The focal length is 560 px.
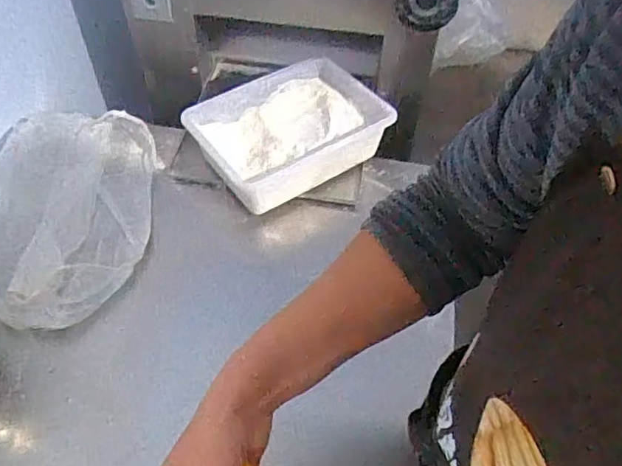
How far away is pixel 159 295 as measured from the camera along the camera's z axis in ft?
2.889

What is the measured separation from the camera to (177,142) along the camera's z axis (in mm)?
1017

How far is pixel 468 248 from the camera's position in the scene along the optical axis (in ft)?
1.513

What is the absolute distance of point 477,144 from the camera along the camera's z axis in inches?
16.38

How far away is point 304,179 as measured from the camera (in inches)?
36.92

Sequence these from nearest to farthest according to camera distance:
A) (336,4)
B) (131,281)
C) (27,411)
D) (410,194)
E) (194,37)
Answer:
(410,194), (27,411), (131,281), (336,4), (194,37)

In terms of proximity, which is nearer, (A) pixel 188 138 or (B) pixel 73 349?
(B) pixel 73 349

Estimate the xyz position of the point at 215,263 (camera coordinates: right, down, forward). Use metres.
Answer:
(-0.161, 0.051, 0.927)

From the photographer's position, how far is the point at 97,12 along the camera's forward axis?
0.990 meters

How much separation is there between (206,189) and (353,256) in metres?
0.578

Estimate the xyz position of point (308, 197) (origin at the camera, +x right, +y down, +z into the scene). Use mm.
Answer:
(-5, -62, 984)

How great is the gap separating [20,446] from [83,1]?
2.402 ft

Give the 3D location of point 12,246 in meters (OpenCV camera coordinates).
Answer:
(-0.450, 0.021, 0.825)

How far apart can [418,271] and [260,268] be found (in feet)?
1.693

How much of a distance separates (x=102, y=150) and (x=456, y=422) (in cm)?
80.5

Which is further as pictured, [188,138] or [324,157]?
[188,138]

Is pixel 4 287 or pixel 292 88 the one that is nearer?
pixel 4 287

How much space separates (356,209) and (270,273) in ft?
0.641

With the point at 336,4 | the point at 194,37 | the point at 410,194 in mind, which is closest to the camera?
the point at 410,194

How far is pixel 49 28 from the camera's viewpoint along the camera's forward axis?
39.18 inches

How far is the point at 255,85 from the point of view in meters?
1.014

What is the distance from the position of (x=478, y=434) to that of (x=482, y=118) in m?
0.227

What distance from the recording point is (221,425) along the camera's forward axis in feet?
1.401
